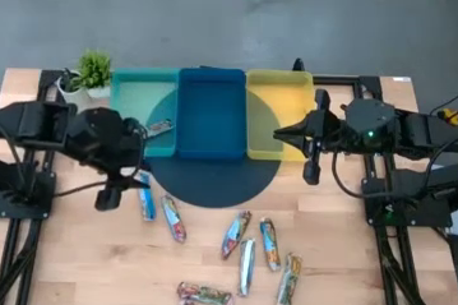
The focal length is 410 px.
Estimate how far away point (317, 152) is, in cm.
76.4
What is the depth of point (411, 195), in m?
0.89
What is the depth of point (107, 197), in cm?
70.6
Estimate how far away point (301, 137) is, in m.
0.76
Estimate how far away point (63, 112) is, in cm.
65.5
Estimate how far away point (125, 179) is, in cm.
74.3
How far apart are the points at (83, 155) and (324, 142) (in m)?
0.41
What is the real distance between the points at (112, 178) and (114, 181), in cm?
0.7
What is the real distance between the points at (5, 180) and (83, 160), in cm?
28.7
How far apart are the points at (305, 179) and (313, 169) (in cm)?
2.3
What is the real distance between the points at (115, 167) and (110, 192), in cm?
4.3
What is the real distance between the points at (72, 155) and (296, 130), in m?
0.42
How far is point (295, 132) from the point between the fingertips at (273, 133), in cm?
4.3
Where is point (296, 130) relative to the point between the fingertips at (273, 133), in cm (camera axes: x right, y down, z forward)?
4.2, -0.4, -2.1
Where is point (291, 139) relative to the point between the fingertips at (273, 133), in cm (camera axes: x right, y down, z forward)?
2.8, 1.3, -3.5
